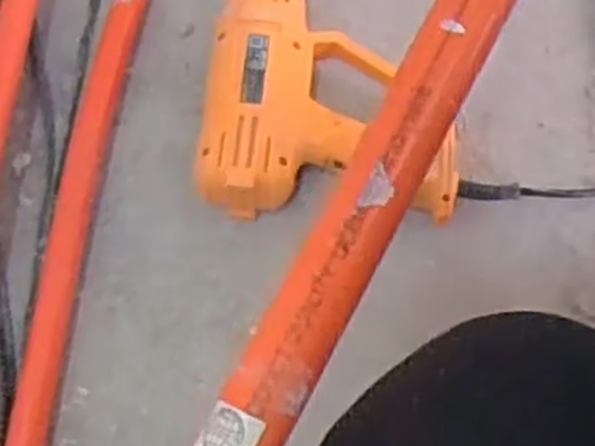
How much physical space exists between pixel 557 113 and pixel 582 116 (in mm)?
21

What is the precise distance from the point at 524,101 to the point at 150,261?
0.32m

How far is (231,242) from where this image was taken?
68.2 cm

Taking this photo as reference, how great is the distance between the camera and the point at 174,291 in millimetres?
675

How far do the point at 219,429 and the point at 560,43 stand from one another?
0.56 metres

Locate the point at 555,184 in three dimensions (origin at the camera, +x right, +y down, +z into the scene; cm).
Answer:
(20.1, -3.0, 68.4)

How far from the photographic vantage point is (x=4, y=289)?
68.8cm

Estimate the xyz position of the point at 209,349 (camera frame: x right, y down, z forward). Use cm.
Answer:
(-6.2, 9.1, 65.9)

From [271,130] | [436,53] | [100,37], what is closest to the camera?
[436,53]

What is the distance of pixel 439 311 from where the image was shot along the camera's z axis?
644 millimetres

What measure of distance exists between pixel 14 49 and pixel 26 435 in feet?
0.94

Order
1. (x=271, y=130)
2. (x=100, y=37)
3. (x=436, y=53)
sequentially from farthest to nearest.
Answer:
(x=100, y=37)
(x=271, y=130)
(x=436, y=53)

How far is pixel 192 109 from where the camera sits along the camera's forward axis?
2.390 feet

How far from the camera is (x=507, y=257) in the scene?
0.67 meters

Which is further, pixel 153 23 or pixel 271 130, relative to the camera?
pixel 153 23

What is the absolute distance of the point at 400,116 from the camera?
0.28 m

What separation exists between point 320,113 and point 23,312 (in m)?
0.26

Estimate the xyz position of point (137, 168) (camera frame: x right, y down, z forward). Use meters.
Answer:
(-0.124, -0.042, 0.707)

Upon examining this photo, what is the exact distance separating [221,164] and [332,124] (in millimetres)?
91

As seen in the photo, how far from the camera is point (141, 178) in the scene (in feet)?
2.31

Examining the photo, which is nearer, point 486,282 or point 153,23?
point 486,282

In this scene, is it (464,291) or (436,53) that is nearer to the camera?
(436,53)

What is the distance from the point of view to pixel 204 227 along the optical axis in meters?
0.69
